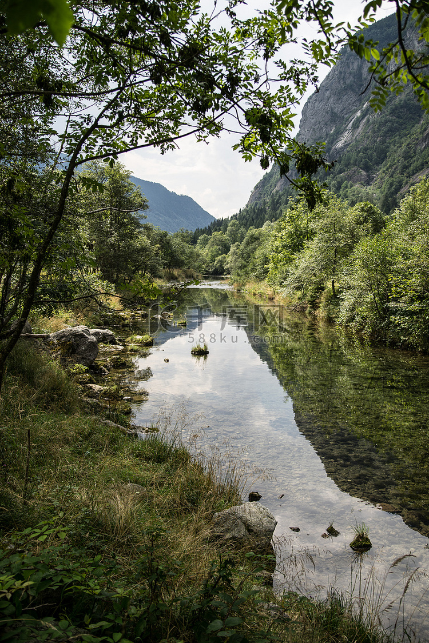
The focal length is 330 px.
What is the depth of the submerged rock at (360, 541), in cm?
514.8
